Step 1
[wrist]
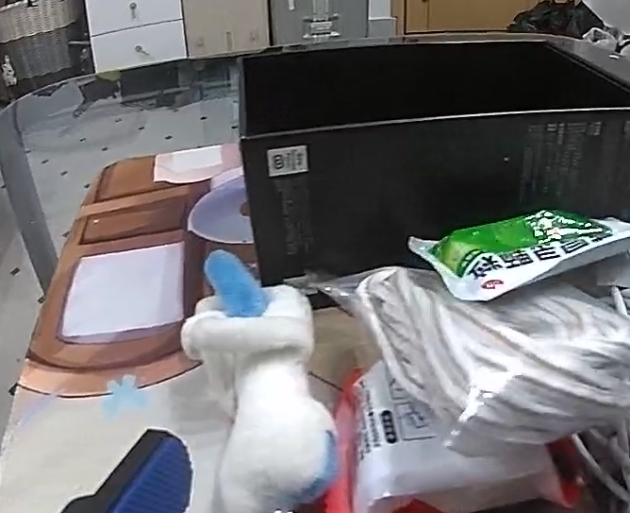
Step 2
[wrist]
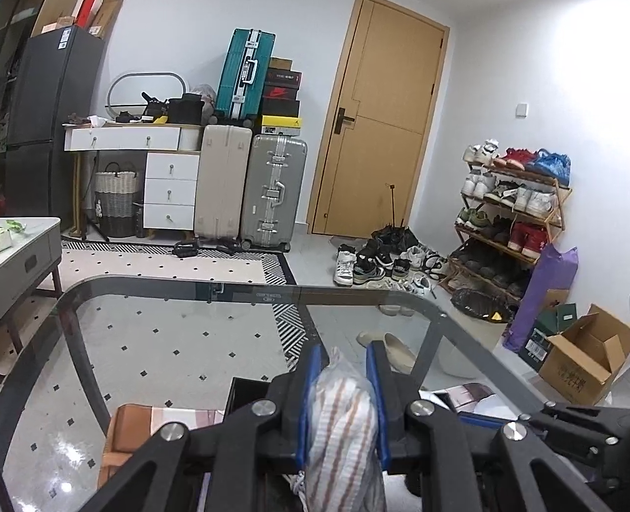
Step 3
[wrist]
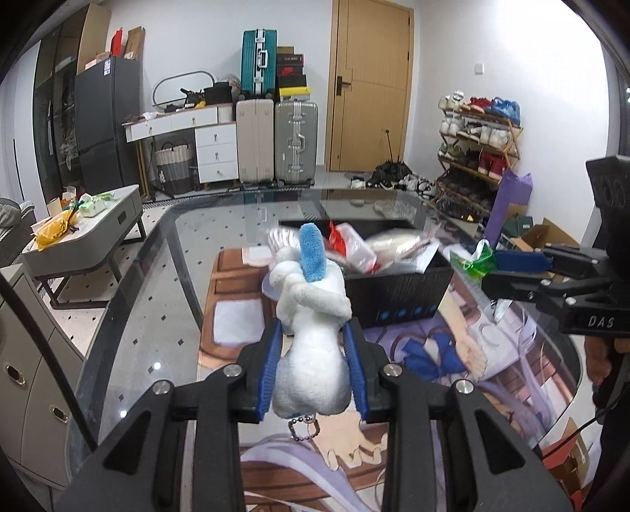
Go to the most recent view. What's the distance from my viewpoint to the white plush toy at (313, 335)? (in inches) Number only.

4.2

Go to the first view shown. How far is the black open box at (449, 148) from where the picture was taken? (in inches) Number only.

7.9

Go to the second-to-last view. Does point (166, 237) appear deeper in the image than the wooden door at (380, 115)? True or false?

false

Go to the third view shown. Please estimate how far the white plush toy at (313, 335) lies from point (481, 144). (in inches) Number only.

70.4

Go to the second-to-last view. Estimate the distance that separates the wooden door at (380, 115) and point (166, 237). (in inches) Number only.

75.2

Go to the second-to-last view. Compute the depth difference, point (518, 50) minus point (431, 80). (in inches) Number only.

-32.3

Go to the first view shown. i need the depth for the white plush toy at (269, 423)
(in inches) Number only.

5.8

